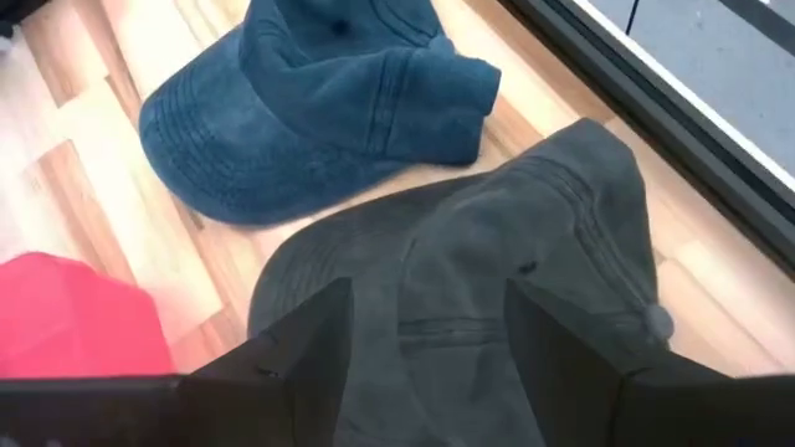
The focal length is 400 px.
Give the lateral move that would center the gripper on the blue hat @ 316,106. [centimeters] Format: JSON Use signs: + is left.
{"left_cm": 5.1}

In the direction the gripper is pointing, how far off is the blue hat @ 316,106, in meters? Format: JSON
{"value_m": 0.116}

